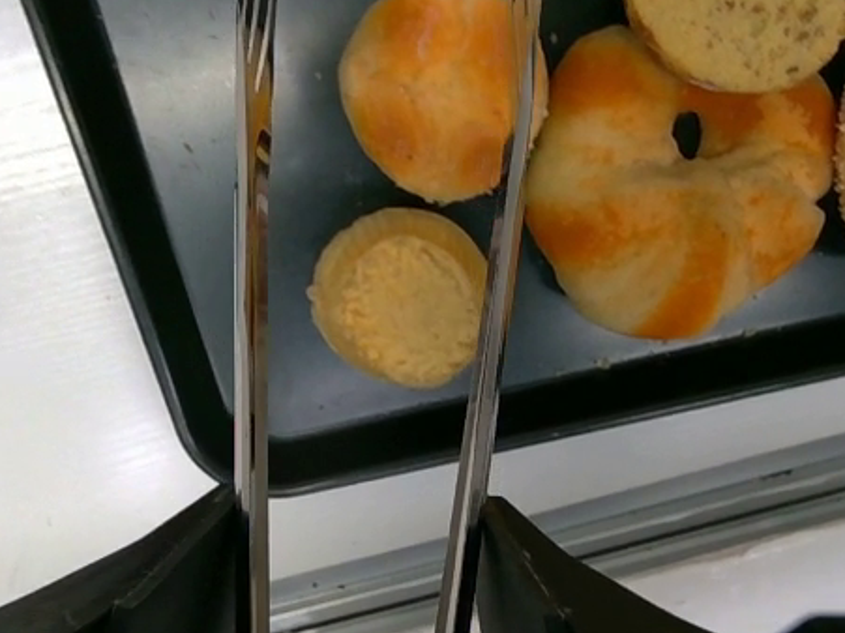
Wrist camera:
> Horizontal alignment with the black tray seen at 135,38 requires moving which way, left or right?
left
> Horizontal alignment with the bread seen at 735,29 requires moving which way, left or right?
right
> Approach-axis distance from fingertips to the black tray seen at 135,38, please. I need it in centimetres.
17.2
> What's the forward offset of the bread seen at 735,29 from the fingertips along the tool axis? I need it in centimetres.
14.9
